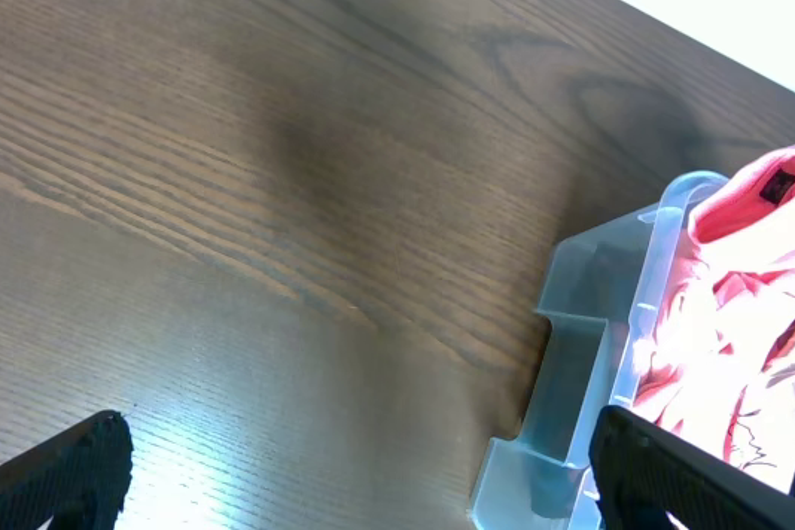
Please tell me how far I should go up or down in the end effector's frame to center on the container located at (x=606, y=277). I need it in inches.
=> 3.1 down
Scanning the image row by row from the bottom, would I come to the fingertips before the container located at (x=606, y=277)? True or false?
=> True
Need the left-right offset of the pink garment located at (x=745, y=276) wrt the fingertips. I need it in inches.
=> 8.2 to the right
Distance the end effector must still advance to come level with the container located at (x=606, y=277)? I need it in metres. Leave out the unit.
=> 0.214
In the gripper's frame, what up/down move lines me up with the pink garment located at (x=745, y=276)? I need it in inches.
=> 1.7 down
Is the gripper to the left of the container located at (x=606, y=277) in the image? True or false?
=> True
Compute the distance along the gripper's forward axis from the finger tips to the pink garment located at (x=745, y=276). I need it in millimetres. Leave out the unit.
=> 151
